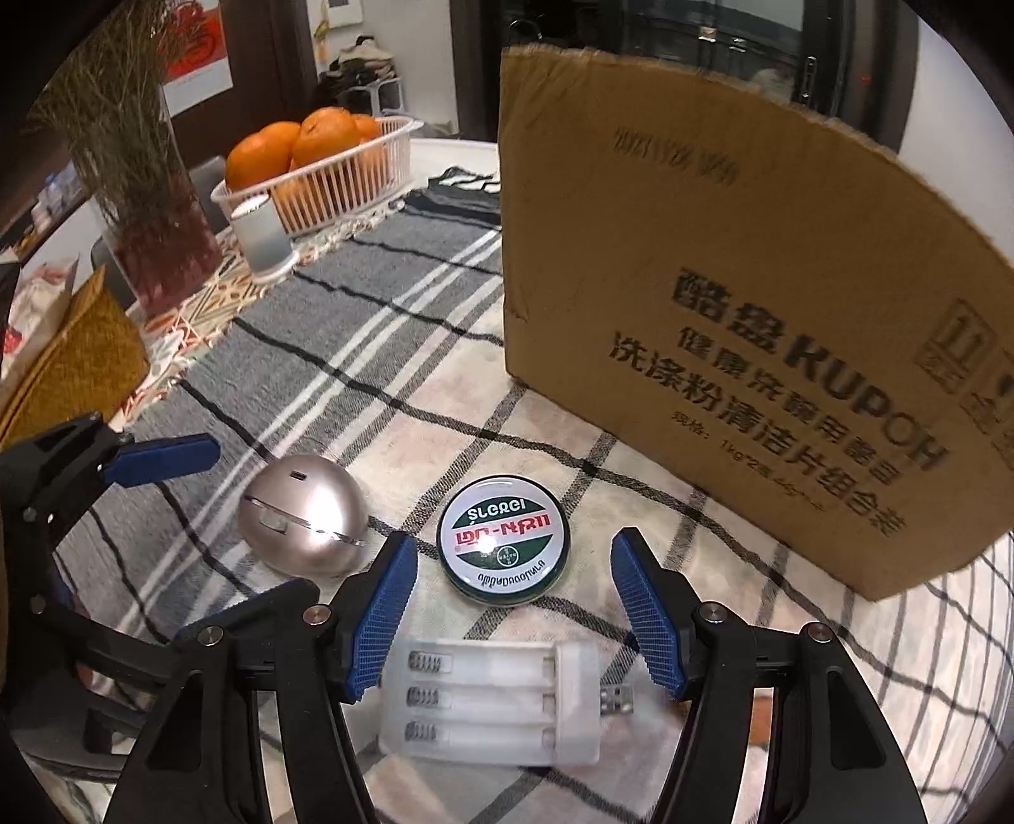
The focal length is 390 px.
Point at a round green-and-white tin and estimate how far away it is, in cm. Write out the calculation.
Location: (505, 544)
Endpoints: (491, 475), (515, 605)
Span in pixels = sqrt((515 - 491)^2 + (605 - 475)^2) = 132 px
Actual span: about 4.9 cm
Distance = focal length * actual span / span in pixels = 390 * 4.9 / 132 = 14.5 cm
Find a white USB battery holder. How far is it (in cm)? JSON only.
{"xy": [500, 709], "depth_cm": 11.2}
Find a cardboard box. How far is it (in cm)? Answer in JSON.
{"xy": [728, 304], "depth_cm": 9.2}
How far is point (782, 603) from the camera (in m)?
0.129
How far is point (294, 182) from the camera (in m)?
0.265
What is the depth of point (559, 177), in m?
0.096
